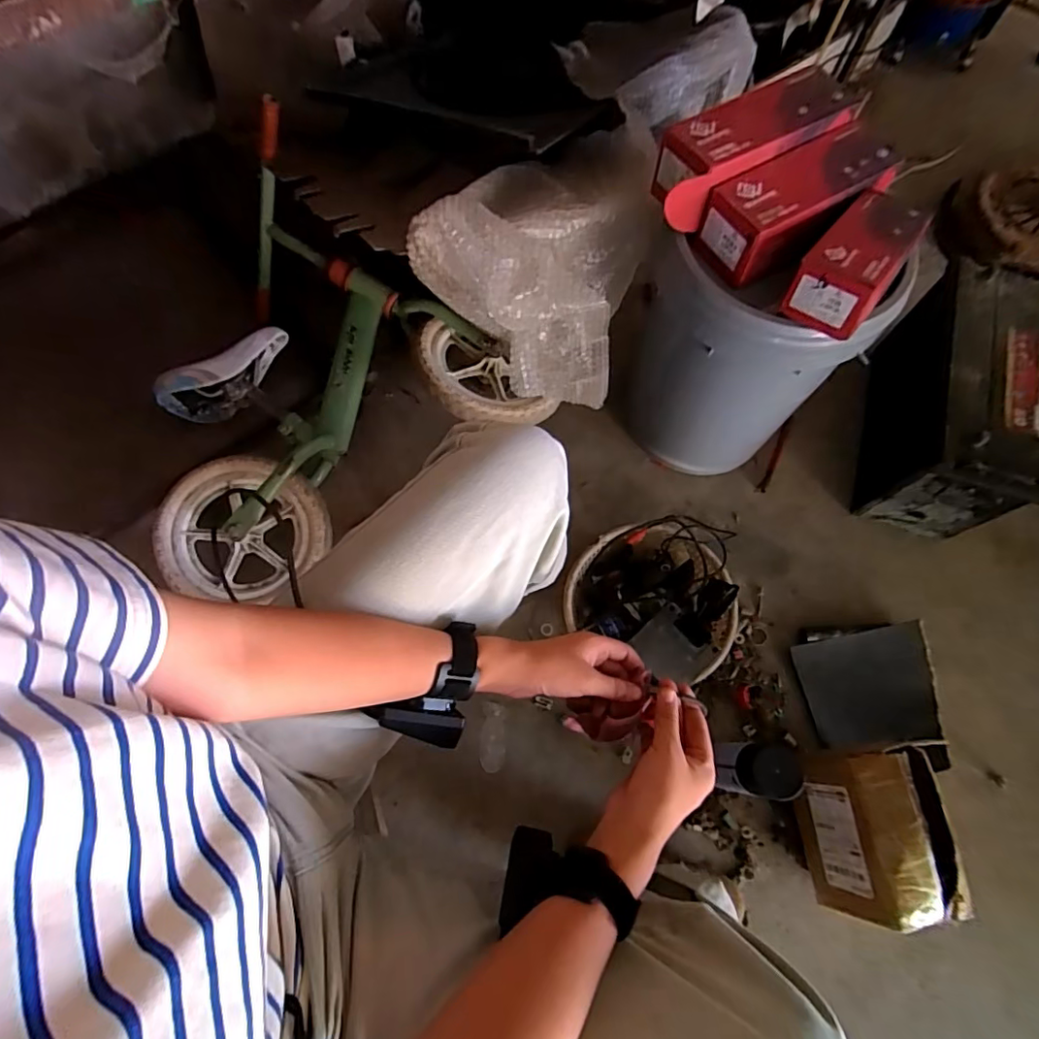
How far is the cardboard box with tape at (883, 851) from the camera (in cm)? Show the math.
Endpoints: (905, 747), (905, 934)
True size ≈ 24.0 cm
Size in the image = 934 - 747 = 187 px
Focal length ≈ 540 px
Depth = focal length · true size / size in the image = 540 · 24.0 / 187 = 69.3 cm
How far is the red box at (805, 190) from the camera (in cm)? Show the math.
Endpoints: (698, 256), (891, 146)
True size ≈ 26.7 cm
Size in the image = √((891 - 698)² + (256 - 146)²) = 222 px
Depth = focal length · true size / size in the image = 540 · 26.7 / 222 = 64.9 cm
